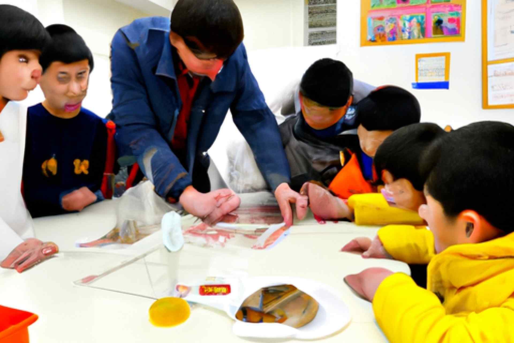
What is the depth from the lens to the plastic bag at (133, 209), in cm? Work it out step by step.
Edges: (148, 180), (83, 247)
True span across the view ≈ 20.0 cm
Apparent span = √((148 - 83)² + (247 - 180)²) = 93 px
Focal length ≈ 380 px
Depth = focal length × true span / apparent span = 380 × 20.0 / 93 = 81.7 cm
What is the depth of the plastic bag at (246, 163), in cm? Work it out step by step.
Edges: (233, 140), (256, 192)
True span across the view ≈ 15.3 cm
Apparent span = √((256 - 233)² + (192 - 140)²) = 57 px
Depth = focal length × true span / apparent span = 380 × 15.3 / 57 = 102.0 cm
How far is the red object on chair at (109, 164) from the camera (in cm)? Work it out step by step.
Edges: (111, 120), (107, 198)
True span across the view ≈ 20.8 cm
Apparent span = √((111 - 107)² + (198 - 120)²) = 78 px
Depth = focal length × true span / apparent span = 380 × 20.8 / 78 = 101.3 cm
